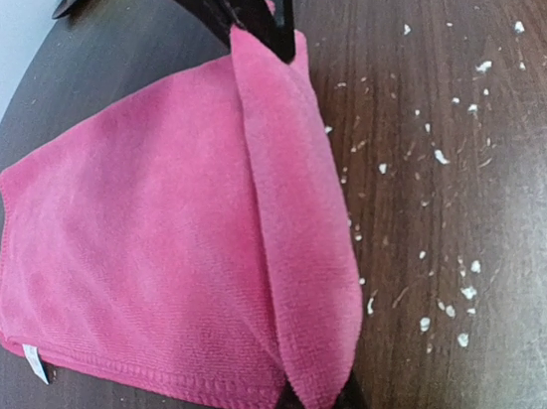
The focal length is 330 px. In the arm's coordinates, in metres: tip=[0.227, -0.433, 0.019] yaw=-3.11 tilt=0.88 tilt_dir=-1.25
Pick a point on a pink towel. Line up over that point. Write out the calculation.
Pink towel: at (178, 264)
Going straight down, the gripper lands at: (329, 370)
Offset right in the image ≈ -0.061 m
Offset up in the image ≈ 0.036 m
Image right, in the arm's axes = (cos(yaw), sin(yaw)) = (cos(-3.11), sin(-3.11)) = (-1.000, -0.032)
Image up, in the arm's axes = (-sin(yaw), cos(yaw)) = (0.032, -1.000)
Move = offset right · image right + offset up · image up = -0.061 · (-1.000, -0.032) + 0.036 · (0.032, -1.000) = (0.062, -0.034) m
Target = tip + move = (0.227, -0.433) + (0.062, -0.034) = (0.289, -0.467) m
Distance to move = √(0.062² + (-0.034)²) = 0.071 m
Lined up before the move (within 0.02 m)? 0.071 ≥ 0.02, so no
